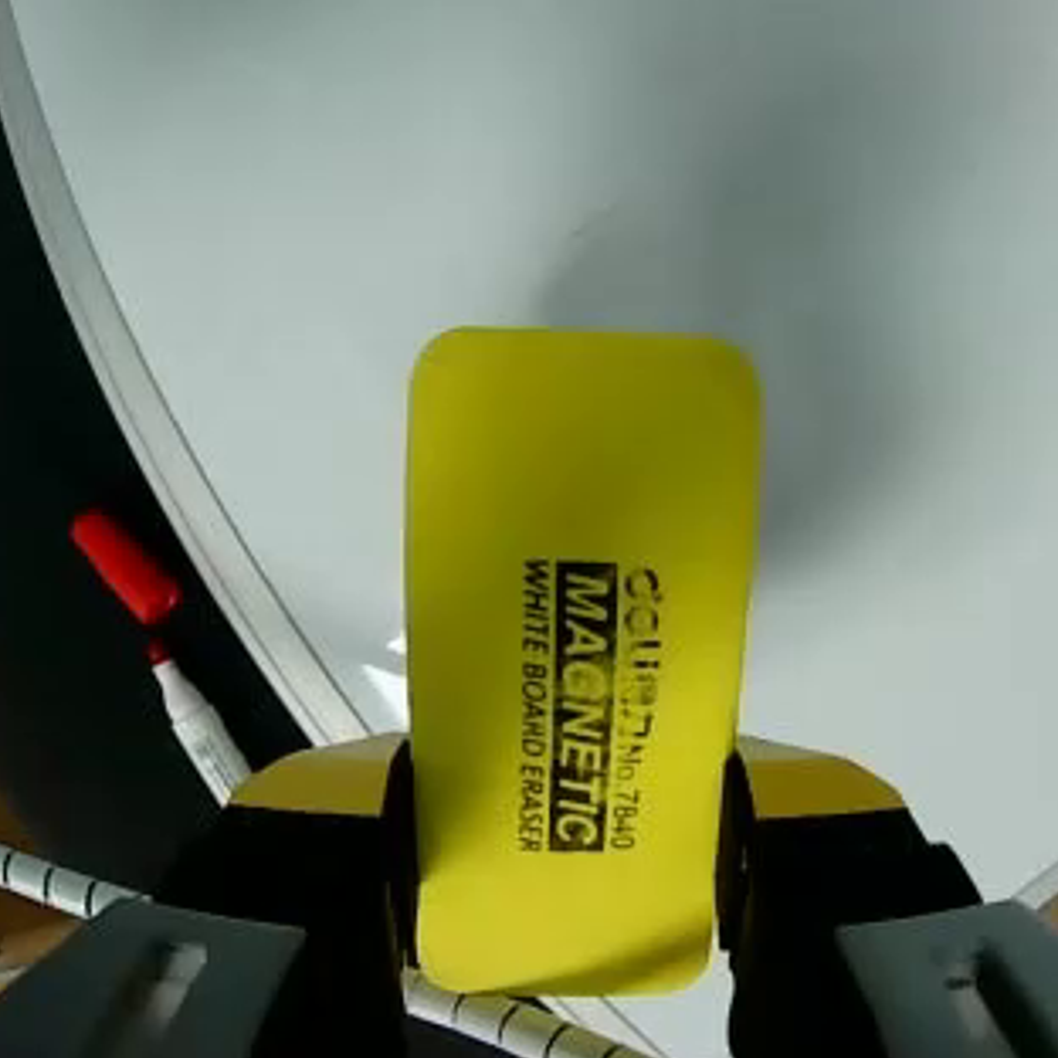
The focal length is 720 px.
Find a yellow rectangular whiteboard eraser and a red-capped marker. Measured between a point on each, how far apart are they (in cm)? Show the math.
Yellow rectangular whiteboard eraser: at (581, 629), depth ~ 8.7 cm
Red-capped marker: at (147, 598), depth ~ 17.8 cm
Difference across the image ~ 12.5 cm
Depth difference = 17.8 - 8.7 = 9.1 cm
Total distance = sqrt(difference across the image**2 + depth difference**2) = sqrt(12.5**2 + 9.1**2) = 15.5 cm
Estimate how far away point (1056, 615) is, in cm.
17.0
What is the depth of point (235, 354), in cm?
17.7
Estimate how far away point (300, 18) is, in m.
0.17
